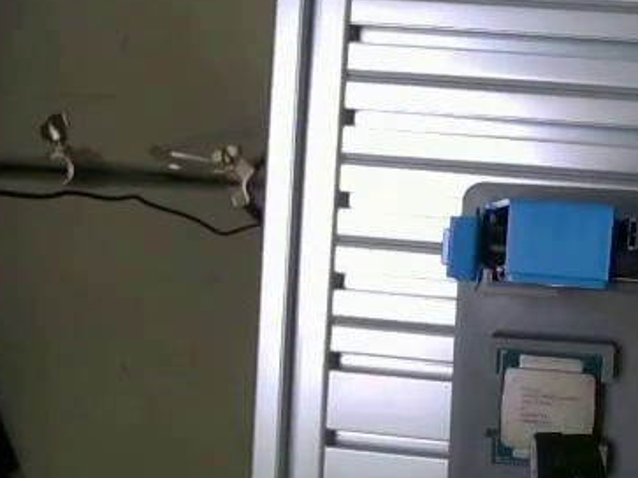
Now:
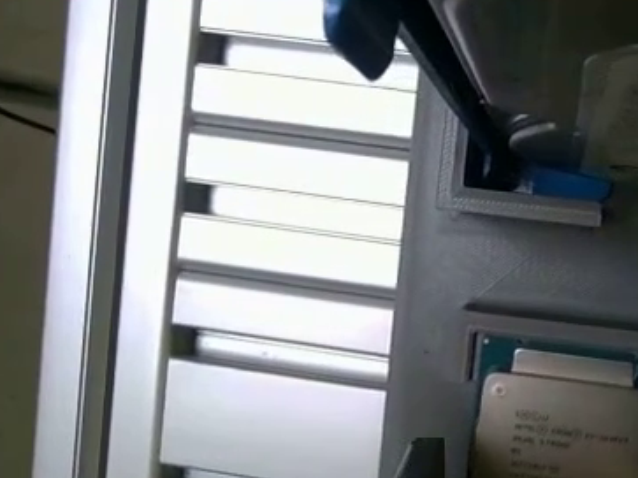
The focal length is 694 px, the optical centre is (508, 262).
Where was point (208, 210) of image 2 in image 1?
[344, 286]
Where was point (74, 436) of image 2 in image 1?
[276, 416]
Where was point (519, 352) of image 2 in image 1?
[522, 357]
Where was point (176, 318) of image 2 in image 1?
[332, 348]
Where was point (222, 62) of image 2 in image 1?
[351, 206]
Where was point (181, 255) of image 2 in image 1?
[334, 313]
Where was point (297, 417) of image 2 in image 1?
[402, 399]
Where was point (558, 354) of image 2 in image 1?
[542, 357]
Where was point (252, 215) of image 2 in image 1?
[372, 289]
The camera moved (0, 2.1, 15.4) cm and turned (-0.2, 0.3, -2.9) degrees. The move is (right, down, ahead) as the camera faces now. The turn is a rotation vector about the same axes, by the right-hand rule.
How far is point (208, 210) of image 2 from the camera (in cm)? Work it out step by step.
Match in image 1: (344, 286)
Lens distortion: small
Corrected for the turn = (344, 286) rotated by (0.2, -0.3, 2.9) degrees = (339, 275)
Parallax in x = 339 - 208 = 131 px
Pixels from centre = 339 - 508 = -169 px
Depth = (focal length * move right - pixels from centre * move ahead) / parallax = (694 * 0 - (-169) * 15.4) / 131 = (0 - (-2602.6)) / 131 = 2602.6 / 131 = 19.9 cm
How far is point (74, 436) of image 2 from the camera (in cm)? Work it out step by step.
Match in image 1: (276, 416)
Lens distortion: small
Corrected for the turn = (276, 416) rotated by (0.2, -0.3, 2.9) degrees = (265, 402)
Parallax in x = 265 - 74 = 191 px
Pixels from centre = 265 - 508 = -243 px
Depth = (focal length * move right - pixels from centre * move ahead) / parallax = (694 * 0 - (-243) * 15.4) / 191 = (0 - (-3742.2)) / 191 = 3742.2 / 191 = 19.6 cm
